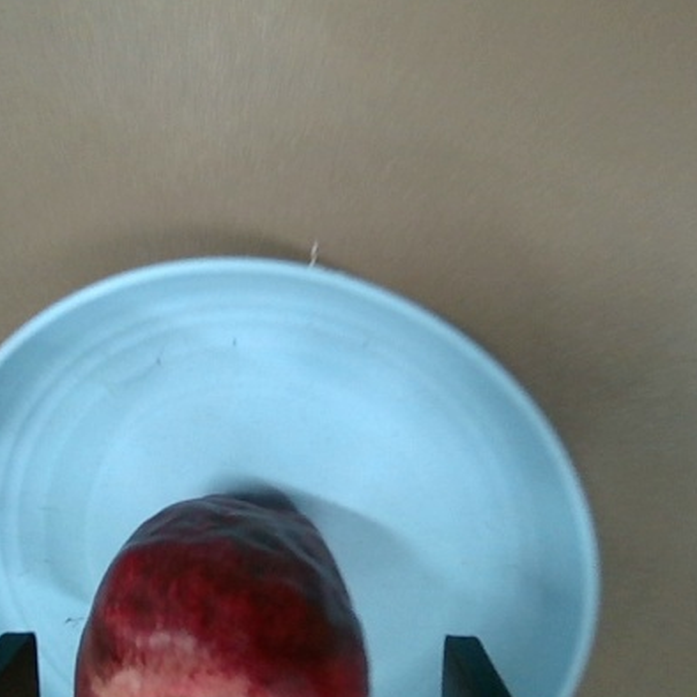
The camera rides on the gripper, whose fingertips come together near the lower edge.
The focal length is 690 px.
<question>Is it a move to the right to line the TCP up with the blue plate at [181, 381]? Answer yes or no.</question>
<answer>No</answer>
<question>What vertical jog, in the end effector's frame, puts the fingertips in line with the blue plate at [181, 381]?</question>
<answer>Up: 6.9 centimeters</answer>
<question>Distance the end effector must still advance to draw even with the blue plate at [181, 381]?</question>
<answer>4.2 centimeters</answer>
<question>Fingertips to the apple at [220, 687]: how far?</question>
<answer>2.6 centimeters</answer>
